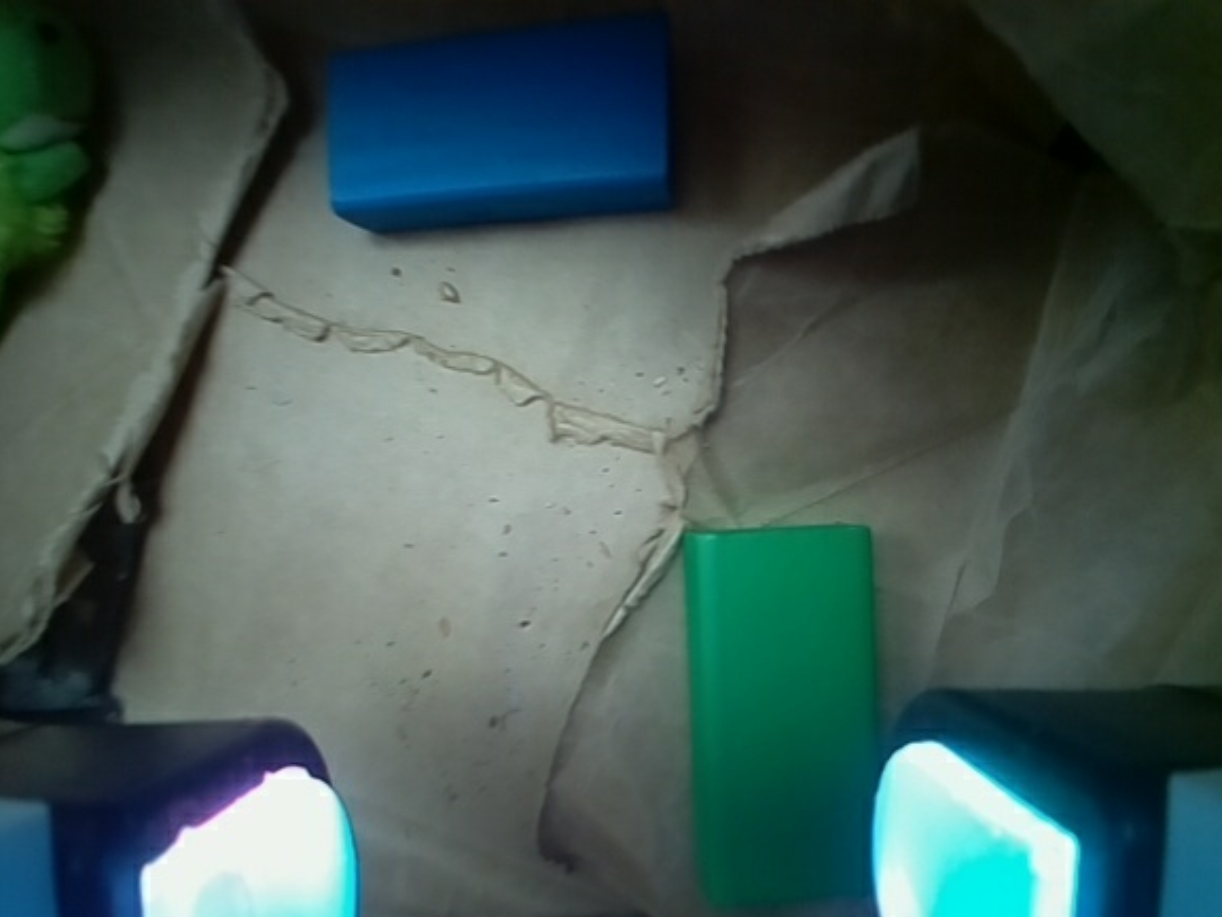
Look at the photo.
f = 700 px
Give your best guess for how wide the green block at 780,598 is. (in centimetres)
3.0

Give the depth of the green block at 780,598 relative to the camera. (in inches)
4.5

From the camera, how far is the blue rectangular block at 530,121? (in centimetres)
11.8

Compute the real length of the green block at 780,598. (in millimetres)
63

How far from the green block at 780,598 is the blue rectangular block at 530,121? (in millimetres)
91

